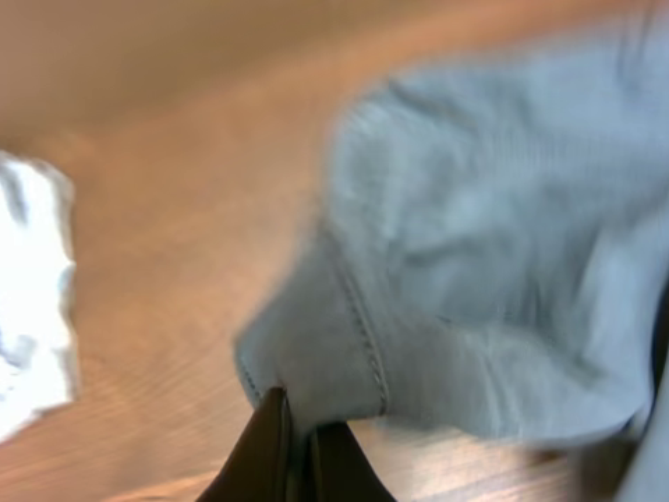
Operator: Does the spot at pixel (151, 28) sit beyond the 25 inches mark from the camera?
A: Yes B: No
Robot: B
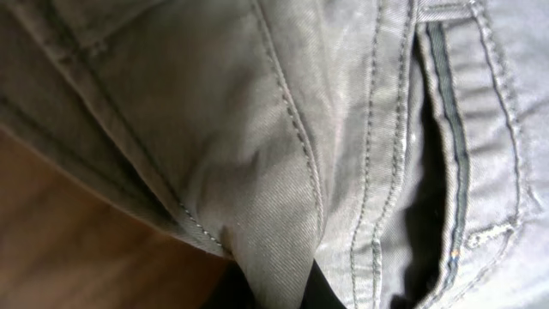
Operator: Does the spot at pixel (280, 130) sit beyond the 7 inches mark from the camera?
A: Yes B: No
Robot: B
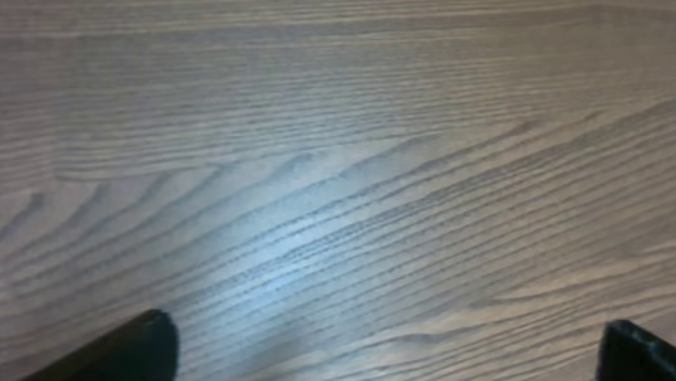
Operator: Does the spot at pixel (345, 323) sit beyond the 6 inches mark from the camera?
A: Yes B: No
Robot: A
